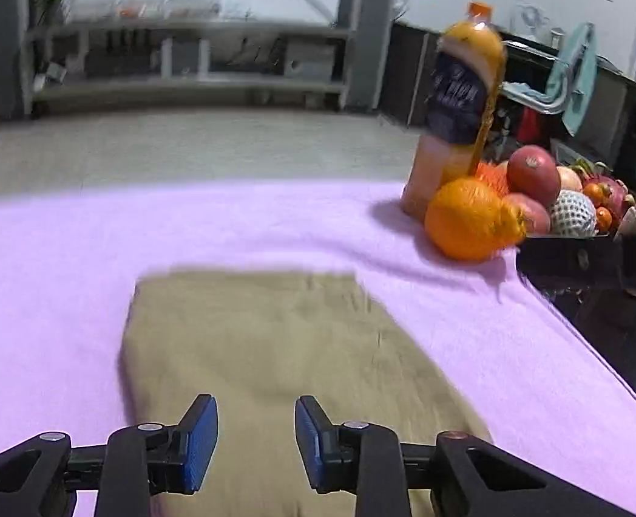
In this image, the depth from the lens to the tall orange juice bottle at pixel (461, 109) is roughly 50.9cm.
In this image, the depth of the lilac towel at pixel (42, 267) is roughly 38.4cm.
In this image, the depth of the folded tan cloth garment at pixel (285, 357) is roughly 30.8cm.
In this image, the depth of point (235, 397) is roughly 26.9cm.
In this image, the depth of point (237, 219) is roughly 52.1cm.
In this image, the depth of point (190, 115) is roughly 203.5cm.
